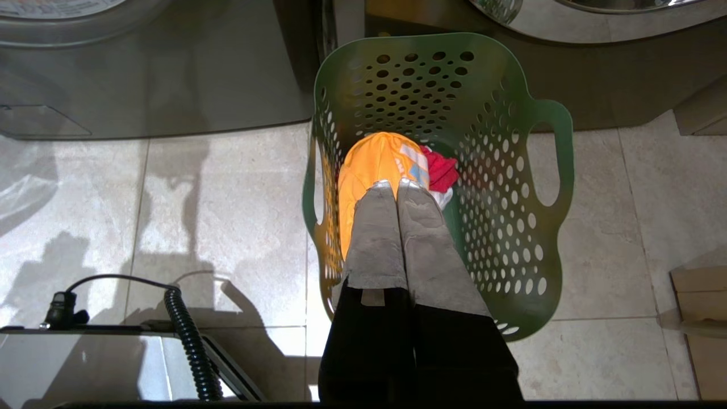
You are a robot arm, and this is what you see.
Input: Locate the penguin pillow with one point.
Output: Penguin pillow not found.
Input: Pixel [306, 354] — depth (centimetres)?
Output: 66.3
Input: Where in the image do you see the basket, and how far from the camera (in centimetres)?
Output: [499, 188], 53.8 cm
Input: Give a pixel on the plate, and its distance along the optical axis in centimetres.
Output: Plate not found.
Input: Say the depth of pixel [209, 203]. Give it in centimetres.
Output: 73.9
